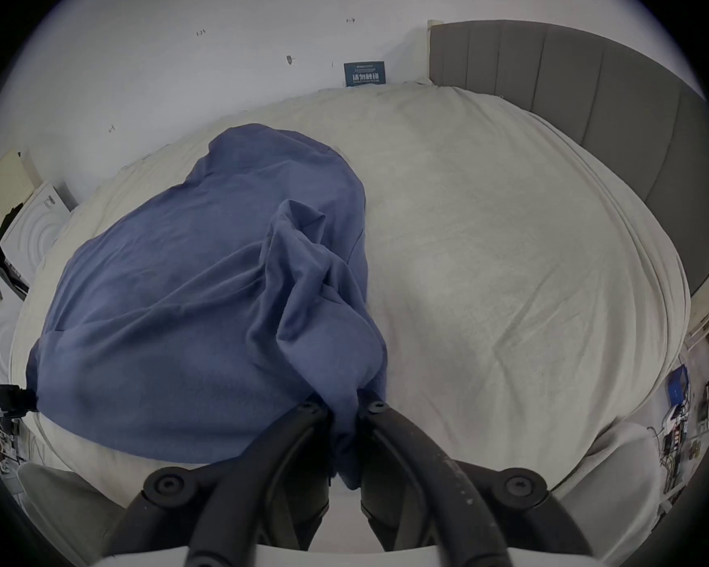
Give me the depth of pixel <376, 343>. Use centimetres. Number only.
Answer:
12.7
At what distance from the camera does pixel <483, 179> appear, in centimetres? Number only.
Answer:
21.6
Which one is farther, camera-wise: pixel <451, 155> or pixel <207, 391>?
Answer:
pixel <451, 155>
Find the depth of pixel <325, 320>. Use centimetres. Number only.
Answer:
12.6
